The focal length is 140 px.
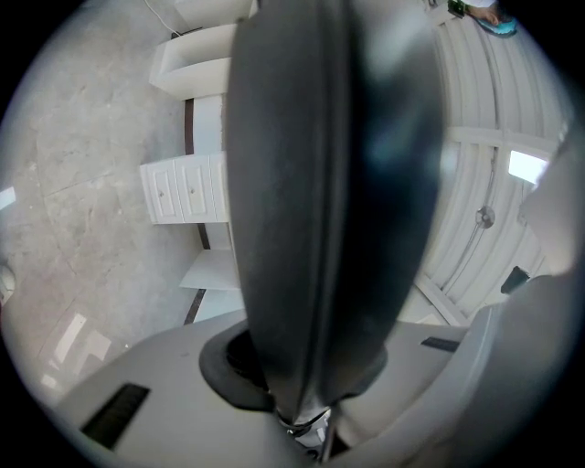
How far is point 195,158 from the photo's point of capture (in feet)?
1.94

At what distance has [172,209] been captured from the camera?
692mm

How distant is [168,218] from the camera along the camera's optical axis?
716 mm

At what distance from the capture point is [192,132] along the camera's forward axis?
974 mm

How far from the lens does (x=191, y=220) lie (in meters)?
0.73

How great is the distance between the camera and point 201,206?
70.4cm

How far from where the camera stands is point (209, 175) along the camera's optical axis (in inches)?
25.24

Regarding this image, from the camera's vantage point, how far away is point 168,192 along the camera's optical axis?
64.3 cm

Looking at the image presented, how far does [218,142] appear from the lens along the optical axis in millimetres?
1037

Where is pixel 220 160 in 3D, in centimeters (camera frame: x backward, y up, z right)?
(-62.1, 37.8, -37.3)
